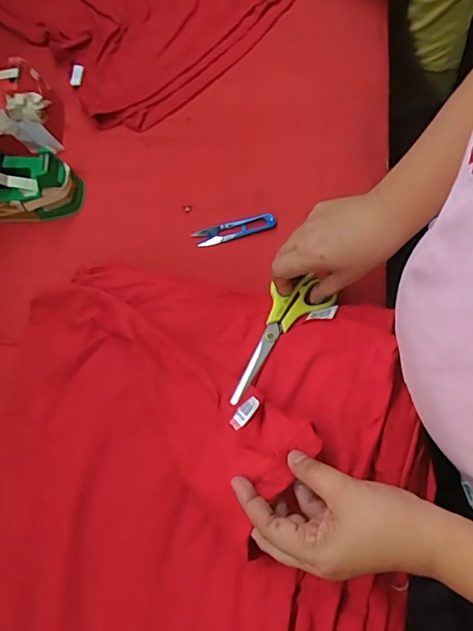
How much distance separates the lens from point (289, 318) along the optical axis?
515mm

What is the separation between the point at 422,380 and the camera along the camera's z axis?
358 millimetres

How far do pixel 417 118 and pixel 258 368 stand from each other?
711 mm

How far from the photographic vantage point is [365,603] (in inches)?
15.29

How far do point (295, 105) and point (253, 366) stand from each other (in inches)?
15.40

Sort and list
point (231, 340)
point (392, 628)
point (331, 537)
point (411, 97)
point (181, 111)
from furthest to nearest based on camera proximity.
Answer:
point (411, 97), point (181, 111), point (231, 340), point (392, 628), point (331, 537)

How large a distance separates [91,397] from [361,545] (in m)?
0.311

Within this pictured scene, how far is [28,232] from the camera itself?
2.033ft

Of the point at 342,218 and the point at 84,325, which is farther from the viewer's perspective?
the point at 84,325

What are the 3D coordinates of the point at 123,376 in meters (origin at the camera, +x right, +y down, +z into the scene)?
(-0.114, 0.063, 0.490)

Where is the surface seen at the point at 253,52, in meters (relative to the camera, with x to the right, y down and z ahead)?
(0.026, -0.378, 0.677)

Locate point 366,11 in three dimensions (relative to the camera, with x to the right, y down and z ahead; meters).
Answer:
(0.188, -0.436, 0.660)

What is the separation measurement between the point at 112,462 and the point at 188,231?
289mm

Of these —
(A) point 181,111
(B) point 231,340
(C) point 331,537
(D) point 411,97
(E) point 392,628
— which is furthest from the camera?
(D) point 411,97

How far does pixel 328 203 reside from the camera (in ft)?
1.517

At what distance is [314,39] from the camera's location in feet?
2.201

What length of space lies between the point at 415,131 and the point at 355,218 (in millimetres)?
623

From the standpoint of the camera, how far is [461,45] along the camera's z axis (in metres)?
0.793

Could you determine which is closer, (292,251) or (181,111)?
(292,251)

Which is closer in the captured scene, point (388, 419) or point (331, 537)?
point (331, 537)

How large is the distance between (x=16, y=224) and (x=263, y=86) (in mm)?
380

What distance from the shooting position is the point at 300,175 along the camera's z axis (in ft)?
1.999

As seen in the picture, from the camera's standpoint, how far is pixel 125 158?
660 millimetres
